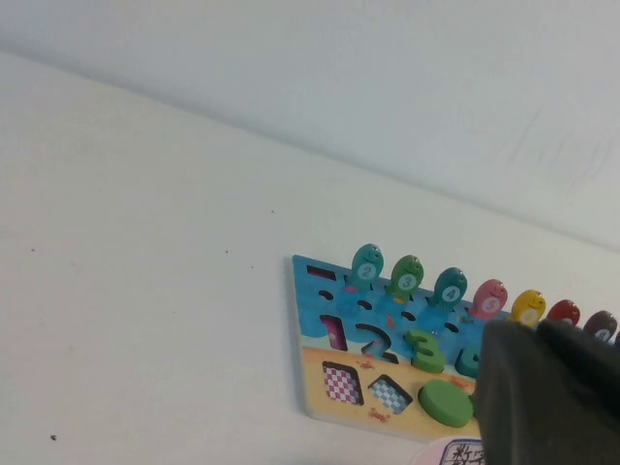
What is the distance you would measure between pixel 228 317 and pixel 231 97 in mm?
420

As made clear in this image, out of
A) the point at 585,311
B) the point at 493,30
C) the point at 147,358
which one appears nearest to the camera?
the point at 147,358

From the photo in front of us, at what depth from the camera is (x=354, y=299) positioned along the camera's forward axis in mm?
463

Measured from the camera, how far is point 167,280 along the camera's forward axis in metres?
0.40

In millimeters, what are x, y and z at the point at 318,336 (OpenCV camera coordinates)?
(5, 67, 400)

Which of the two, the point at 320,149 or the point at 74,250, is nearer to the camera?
the point at 74,250

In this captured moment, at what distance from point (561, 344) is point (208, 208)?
44.2 centimetres

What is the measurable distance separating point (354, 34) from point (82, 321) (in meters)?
0.51

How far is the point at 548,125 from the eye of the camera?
0.82 metres

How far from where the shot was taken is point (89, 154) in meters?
0.54

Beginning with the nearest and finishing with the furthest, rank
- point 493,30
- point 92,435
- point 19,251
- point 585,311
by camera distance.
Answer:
point 92,435, point 19,251, point 585,311, point 493,30

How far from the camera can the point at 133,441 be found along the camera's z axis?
280 mm

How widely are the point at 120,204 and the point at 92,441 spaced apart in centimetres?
24.0

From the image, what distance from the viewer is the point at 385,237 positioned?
60.4 centimetres

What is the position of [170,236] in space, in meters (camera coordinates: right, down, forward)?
(-0.109, -0.001, 0.456)

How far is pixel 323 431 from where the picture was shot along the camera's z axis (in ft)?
1.08

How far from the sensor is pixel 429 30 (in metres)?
0.73

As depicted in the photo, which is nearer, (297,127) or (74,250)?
(74,250)

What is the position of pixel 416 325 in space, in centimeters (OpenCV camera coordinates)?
(8.2, 6.9, 46.1)

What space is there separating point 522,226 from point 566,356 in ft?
2.53

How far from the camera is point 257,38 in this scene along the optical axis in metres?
0.71

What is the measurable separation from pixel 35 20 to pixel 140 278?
0.43 metres

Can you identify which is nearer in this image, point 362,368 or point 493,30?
point 362,368
